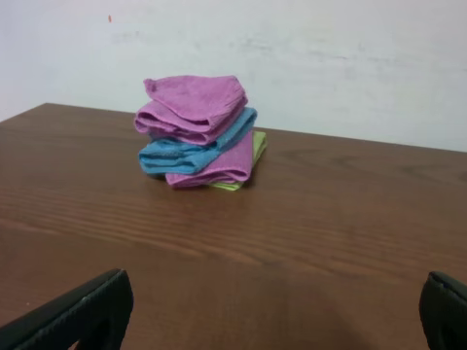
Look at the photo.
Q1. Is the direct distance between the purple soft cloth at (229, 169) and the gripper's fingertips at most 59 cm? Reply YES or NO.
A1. YES.

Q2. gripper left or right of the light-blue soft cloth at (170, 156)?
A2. Right.

